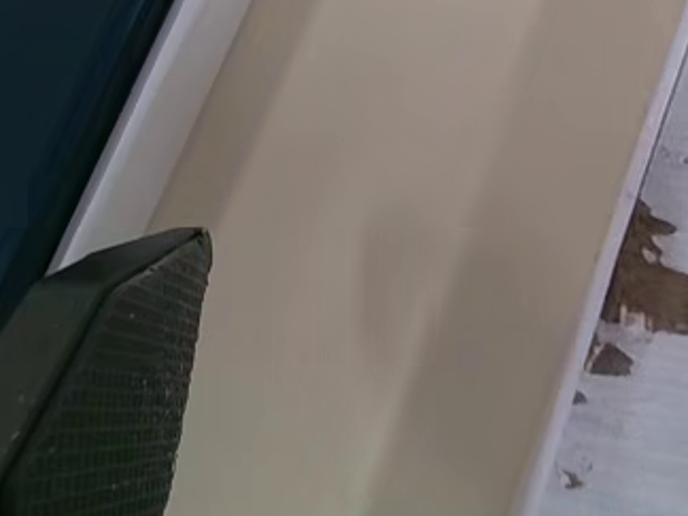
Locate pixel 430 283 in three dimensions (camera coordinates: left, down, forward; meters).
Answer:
(-0.015, 0.004, 0.145)

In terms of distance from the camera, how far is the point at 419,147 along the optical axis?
0.149 m

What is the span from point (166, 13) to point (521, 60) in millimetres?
61

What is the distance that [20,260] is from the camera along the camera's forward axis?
128 millimetres

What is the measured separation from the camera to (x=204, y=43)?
14.4 centimetres

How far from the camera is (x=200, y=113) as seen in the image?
0.509 ft

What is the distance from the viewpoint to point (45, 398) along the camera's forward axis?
66mm

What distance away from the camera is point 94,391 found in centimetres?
7.3

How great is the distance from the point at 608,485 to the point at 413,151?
2.61 inches

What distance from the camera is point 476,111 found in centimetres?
14.7

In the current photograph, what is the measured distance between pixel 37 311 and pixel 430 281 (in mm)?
81

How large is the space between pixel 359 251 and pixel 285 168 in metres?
0.020

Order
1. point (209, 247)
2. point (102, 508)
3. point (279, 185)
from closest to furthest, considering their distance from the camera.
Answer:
point (102, 508), point (209, 247), point (279, 185)

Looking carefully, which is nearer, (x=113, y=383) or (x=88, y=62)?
(x=113, y=383)

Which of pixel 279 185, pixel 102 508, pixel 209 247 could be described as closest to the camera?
pixel 102 508

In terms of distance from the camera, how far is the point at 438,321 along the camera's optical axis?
0.473 feet

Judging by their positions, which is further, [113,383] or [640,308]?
[640,308]

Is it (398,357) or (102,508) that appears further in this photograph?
(398,357)

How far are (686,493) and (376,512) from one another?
5.2 centimetres

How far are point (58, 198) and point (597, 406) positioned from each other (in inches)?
3.69

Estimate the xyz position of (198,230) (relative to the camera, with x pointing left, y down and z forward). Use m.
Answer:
(0.018, -0.004, 0.106)

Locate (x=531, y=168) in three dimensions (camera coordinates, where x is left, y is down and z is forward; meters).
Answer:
(-0.033, -0.016, 0.143)

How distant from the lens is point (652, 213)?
0.148 metres
